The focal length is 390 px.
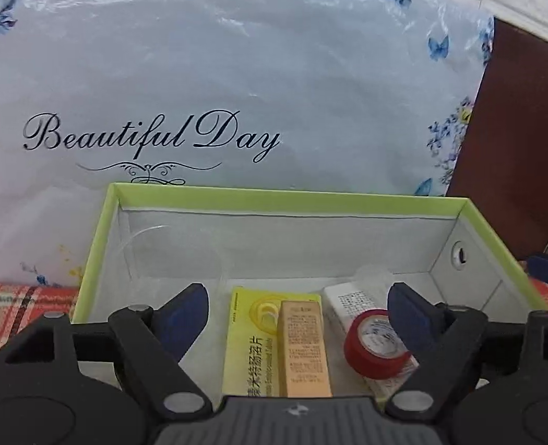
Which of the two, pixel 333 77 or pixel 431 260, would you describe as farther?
pixel 431 260

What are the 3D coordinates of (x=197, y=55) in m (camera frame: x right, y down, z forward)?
(-0.046, -0.097, 0.209)

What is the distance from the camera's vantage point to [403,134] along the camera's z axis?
0.268m

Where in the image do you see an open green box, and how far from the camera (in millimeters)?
(282, 202), 270 millimeters

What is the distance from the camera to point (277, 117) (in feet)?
0.796

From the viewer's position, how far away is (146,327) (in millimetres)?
92

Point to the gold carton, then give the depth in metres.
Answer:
(303, 348), 0.212 metres

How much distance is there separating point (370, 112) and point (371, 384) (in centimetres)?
18.7

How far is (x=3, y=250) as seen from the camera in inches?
10.26

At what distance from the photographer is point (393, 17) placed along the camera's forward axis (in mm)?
215

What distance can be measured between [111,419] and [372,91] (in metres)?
0.243

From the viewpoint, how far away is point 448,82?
0.818 ft

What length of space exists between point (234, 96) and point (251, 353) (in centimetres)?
16.2

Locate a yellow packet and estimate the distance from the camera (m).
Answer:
(251, 343), 0.246 m

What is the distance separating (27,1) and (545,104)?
1.346ft

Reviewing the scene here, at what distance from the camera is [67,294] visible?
28.0cm

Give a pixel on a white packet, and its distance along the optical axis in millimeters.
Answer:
[355, 303], 284 millimeters

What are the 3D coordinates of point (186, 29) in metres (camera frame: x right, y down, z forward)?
(-0.052, -0.109, 0.199)

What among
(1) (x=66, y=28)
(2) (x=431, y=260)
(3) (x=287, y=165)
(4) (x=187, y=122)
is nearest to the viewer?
(1) (x=66, y=28)

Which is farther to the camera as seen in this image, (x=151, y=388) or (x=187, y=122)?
(x=187, y=122)

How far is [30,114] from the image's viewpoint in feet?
0.673

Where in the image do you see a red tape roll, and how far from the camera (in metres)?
(373, 343), 0.241 metres
